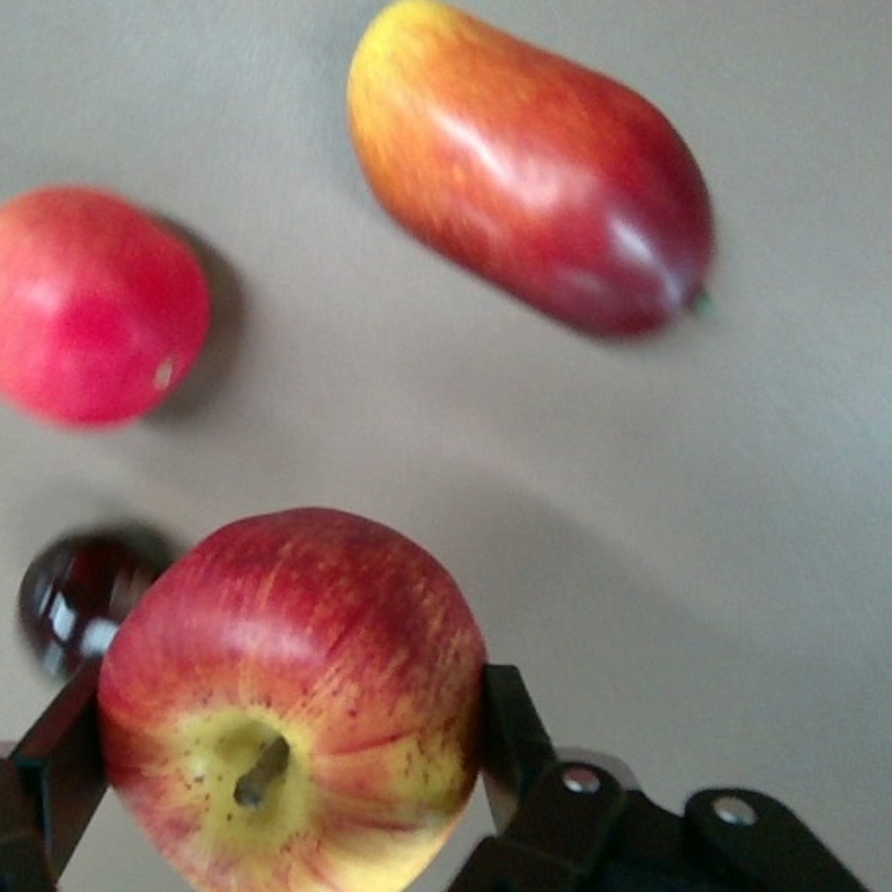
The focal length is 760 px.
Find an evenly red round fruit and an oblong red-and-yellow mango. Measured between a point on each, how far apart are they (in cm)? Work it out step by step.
Evenly red round fruit: pixel (79, 306), depth ~ 21.7 cm
Oblong red-and-yellow mango: pixel (533, 165), depth ~ 19.7 cm
Offset in the image plane ~ 13.0 cm
Depth offset = 21.7 - 19.7 = 2.0 cm
Distance = sqrt(offset in the image plane**2 + depth offset**2) = sqrt(13.0**2 + 2.0**2) = 13.2 cm
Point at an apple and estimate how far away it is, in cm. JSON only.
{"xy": [292, 693], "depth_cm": 11.9}
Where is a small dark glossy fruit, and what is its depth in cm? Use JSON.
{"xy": [79, 595], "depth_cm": 26.2}
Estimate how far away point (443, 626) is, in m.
0.131
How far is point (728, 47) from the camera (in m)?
0.230
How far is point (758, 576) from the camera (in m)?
0.263
